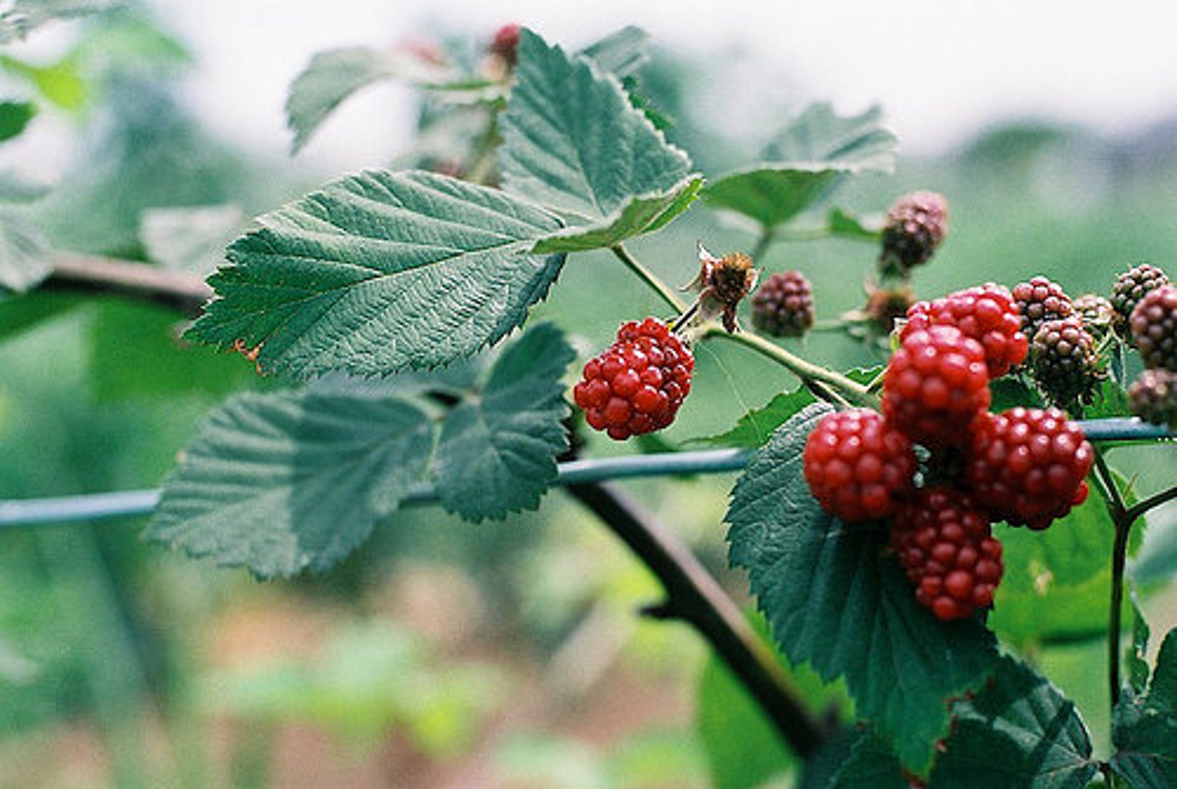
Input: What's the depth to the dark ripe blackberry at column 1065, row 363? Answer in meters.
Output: ~0.308 meters.
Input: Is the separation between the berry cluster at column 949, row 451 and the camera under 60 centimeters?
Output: Yes.
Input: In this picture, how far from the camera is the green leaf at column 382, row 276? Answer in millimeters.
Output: ~335 millimeters.
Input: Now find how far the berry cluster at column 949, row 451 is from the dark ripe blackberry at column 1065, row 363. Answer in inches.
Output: ~1.1 inches.
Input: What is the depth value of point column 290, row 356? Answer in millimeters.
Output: ~326 millimeters.
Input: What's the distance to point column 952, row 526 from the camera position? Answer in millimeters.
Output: ~294 millimeters.
